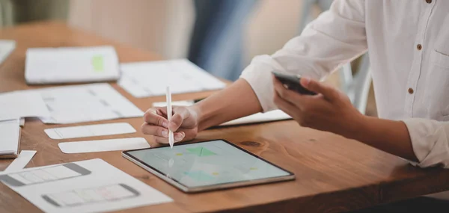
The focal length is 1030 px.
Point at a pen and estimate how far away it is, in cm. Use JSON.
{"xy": [169, 115], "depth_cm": 196.4}
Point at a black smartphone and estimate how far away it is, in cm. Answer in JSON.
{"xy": [292, 83], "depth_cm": 179.0}
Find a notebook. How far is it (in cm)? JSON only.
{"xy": [239, 120], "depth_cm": 213.4}
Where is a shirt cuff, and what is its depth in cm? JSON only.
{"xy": [262, 80], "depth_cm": 214.5}
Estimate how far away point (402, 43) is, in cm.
206.7
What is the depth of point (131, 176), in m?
1.764
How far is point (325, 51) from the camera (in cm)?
218.8
